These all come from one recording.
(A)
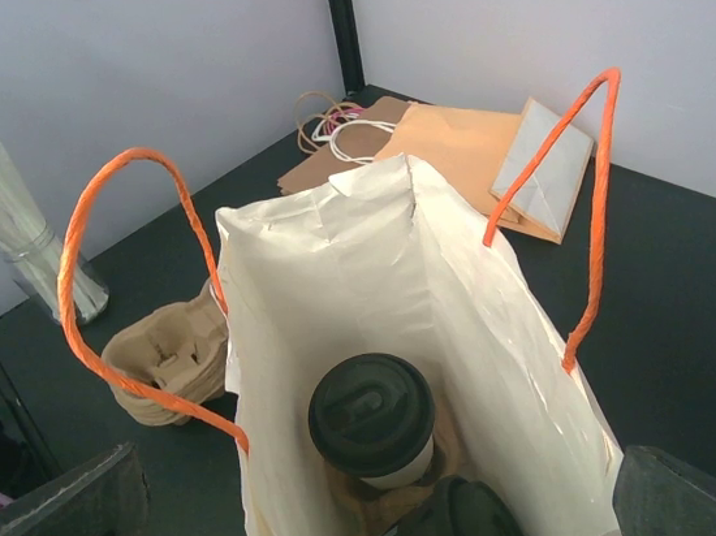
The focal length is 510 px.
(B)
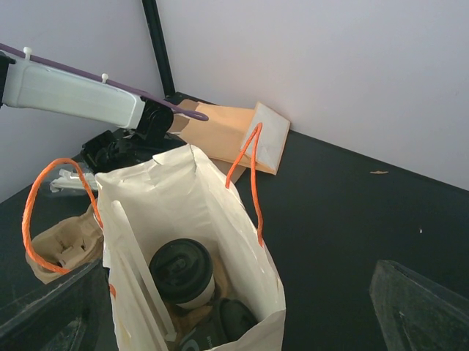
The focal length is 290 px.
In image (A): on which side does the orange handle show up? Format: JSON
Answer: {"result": "right"}
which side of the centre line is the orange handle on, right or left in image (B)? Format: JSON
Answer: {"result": "left"}
